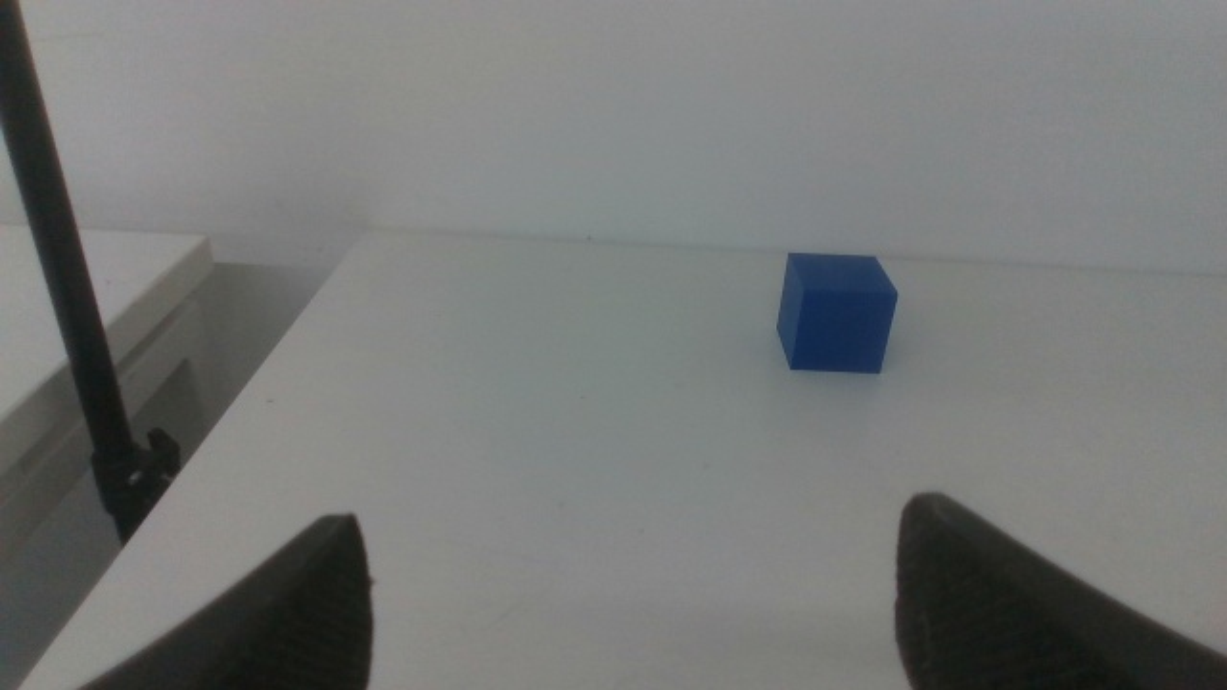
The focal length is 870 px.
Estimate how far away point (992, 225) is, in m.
0.619
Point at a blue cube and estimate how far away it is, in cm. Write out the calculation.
Location: (836, 299)
Endpoints: (833, 371), (840, 256)
Size in pixels = √((840 - 833)² + (371 - 256)²) = 115 px
True size ≈ 6.6 cm
Distance from the camera = focal length · true size / size in pixels = 870 · 6.6 / 115 = 49.9 cm
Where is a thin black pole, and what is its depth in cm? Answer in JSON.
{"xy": [135, 470], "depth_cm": 48.0}
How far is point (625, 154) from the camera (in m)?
0.610
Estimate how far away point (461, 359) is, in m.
0.494
